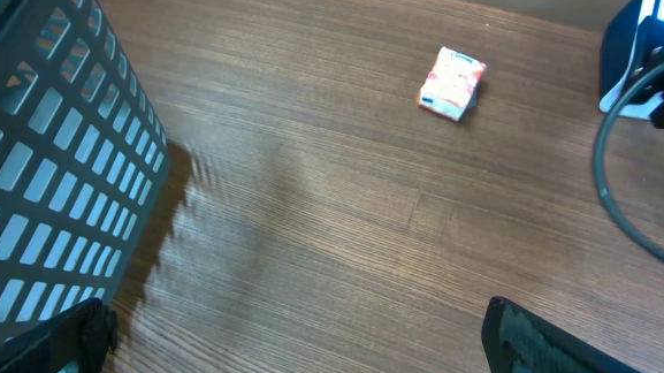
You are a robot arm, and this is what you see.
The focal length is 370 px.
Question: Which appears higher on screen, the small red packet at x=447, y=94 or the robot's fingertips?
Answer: The small red packet at x=447, y=94 is higher in the image.

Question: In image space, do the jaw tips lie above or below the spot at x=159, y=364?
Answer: In the picture, the jaw tips are above the spot at x=159, y=364.

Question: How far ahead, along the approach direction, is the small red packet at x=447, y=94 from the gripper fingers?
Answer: 34.0 cm ahead.

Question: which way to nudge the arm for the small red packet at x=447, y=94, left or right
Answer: From what I can see, right.

